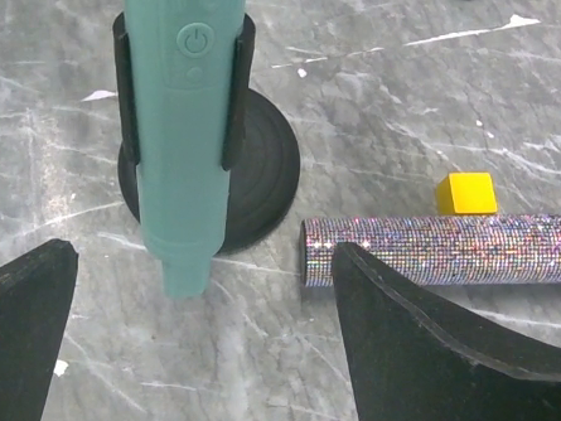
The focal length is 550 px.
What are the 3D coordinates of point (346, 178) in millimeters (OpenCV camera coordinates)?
(41, -21, 357)

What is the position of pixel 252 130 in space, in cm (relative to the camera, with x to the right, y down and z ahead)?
(-1.9, -5.2, 35.3)

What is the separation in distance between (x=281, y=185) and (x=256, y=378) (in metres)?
0.115

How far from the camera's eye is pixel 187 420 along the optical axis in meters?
0.305

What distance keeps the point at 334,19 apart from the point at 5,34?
239 mm

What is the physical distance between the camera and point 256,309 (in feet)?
1.072

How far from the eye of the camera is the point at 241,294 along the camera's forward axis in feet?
1.079

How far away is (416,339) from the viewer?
8.9 cm

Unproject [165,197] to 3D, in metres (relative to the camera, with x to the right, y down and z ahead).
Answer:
(-0.039, -0.004, 0.181)

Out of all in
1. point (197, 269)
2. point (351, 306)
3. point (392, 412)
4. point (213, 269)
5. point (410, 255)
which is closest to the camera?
point (392, 412)

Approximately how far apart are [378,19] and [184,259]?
0.887 feet

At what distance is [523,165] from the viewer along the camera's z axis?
36.9 cm

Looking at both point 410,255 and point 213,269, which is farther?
point 213,269

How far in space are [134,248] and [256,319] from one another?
0.086 m

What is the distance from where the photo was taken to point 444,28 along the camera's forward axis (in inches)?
15.69

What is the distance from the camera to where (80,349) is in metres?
0.311

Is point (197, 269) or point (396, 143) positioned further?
point (396, 143)

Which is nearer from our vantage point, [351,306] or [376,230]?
[351,306]

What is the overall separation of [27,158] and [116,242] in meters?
0.086

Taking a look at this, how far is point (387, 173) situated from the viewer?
1.182 ft

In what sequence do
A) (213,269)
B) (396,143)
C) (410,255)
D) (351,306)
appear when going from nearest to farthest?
(351,306) → (410,255) → (213,269) → (396,143)

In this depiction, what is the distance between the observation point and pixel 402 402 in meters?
0.097

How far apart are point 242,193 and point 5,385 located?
0.241 meters
